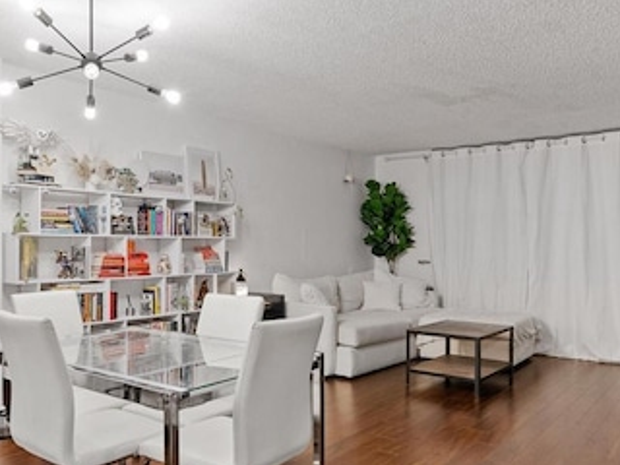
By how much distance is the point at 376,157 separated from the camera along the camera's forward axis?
8184mm

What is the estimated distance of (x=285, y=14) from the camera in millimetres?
3157

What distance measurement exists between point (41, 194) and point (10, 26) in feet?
4.11

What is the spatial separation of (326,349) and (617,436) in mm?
2333

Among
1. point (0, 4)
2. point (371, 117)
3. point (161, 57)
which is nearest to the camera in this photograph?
point (0, 4)

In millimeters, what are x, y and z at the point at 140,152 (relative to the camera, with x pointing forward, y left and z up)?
(4874, 1440, 675)

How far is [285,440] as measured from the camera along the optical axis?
7.32ft

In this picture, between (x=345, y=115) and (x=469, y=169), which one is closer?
(x=345, y=115)

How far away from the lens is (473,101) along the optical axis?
5.19 meters

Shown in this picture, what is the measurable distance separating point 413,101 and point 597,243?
292 centimetres

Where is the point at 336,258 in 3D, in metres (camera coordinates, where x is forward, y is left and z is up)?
(7.35, -0.29, -0.33)

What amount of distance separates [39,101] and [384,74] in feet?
8.15

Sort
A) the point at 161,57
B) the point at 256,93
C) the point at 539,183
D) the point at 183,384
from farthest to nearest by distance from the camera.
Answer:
the point at 539,183
the point at 256,93
the point at 161,57
the point at 183,384

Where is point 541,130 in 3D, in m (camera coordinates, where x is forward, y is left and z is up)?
(6.53, -2.39, 1.06)

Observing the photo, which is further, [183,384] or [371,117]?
[371,117]

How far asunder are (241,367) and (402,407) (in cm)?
268

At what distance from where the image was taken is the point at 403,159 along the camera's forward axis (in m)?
7.96

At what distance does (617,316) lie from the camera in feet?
21.3

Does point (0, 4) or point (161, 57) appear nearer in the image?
point (0, 4)

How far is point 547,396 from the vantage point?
4.99 meters

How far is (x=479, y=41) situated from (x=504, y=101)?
1646 mm

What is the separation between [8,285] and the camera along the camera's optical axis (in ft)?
12.8

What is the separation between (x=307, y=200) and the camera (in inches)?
270
